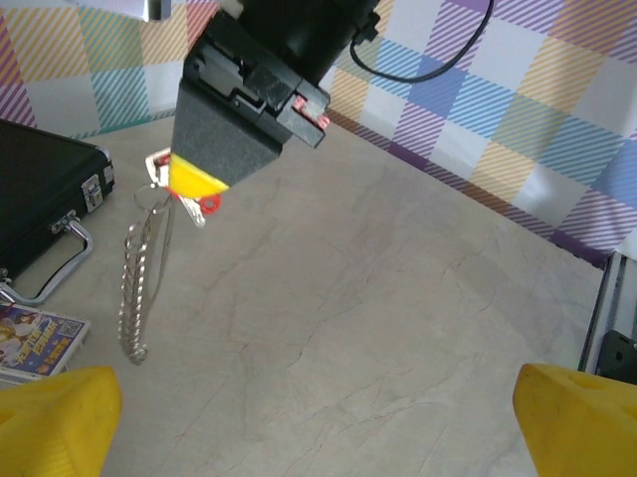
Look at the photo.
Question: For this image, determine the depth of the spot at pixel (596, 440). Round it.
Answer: approx. 7 centimeters

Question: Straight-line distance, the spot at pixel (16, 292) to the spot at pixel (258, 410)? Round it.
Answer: approx. 25 centimeters

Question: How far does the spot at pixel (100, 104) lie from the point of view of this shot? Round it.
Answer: approx. 61 centimeters

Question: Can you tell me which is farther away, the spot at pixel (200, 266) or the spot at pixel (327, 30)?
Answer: the spot at pixel (200, 266)

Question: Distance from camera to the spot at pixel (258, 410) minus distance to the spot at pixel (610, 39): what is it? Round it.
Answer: approx. -20 centimeters

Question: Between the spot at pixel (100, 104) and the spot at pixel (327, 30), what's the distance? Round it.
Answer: approx. 56 centimeters

